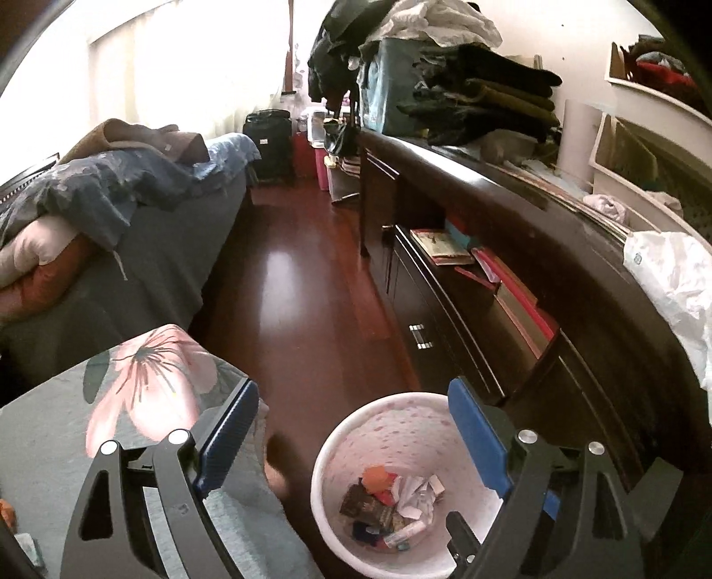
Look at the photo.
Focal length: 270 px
Which is nearer to the camera, would you say: the dark cabinet seen at column 512, row 289 or pixel column 314, row 207?
The dark cabinet seen at column 512, row 289

Estimate the distance between the camera and the grey floral cloth seen at column 134, row 401. I need it in centimeters.
18.8cm

How far away from the viewer does the glue stick seen at column 405, row 535 sit (centimeters)?
33.5cm

Pixel column 433, row 148 is how far from the camera (centimeters)?
51.4cm

I need to know which is nearer the camera, the orange block seen at column 376, row 475 or pixel column 357, row 352.
The orange block seen at column 376, row 475

Range to pixel column 199, row 244 (centimeters)?
86.4cm

